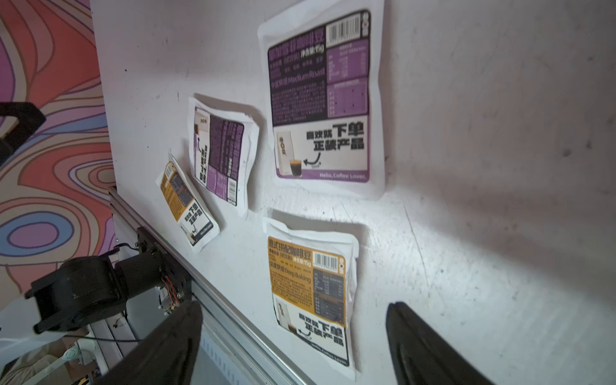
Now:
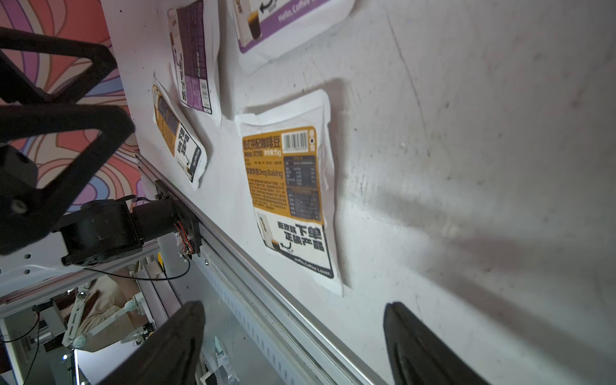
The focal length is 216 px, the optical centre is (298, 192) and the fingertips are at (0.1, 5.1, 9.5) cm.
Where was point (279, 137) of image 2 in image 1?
[310, 253]
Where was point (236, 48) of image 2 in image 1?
[272, 169]
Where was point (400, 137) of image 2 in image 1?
[409, 279]
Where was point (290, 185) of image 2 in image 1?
[317, 291]
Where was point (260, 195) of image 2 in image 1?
[283, 287]
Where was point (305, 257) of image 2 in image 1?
[323, 346]
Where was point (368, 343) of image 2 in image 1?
out of view
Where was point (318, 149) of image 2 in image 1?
[346, 273]
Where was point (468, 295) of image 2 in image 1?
out of view
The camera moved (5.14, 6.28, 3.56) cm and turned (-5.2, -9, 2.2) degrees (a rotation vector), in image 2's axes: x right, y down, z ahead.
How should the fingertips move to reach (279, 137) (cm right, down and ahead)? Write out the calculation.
Same point in image 1: (310, 253)
Lens distortion: small, but non-square pixels can throw off triangulation
Depth ≈ 14.3 cm
Right of the camera ≈ -1.3 cm
Down from the camera ≈ -3.4 cm
Offset = (right, down, depth) - fingertips = (-1.3, -3.4, 14.3) - (0.1, 5.1, 9.5) = (-1.4, -8.5, 4.8) cm
Would the fingertips close on that exact spot? no
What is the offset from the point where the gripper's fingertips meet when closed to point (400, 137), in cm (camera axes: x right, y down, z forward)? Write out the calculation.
Same point in image 1: (409, 279)
Lens distortion: small, but non-square pixels can throw off triangulation
Depth ≈ 10.1 cm
Right of the camera ≈ 4.8 cm
Down from the camera ≈ -2.4 cm
Offset = (right, down, depth) - fingertips = (4.8, -2.4, 10.1) - (0.1, 5.1, 9.5) = (4.7, -7.5, 0.6) cm
Would the fingertips close on that exact spot? no
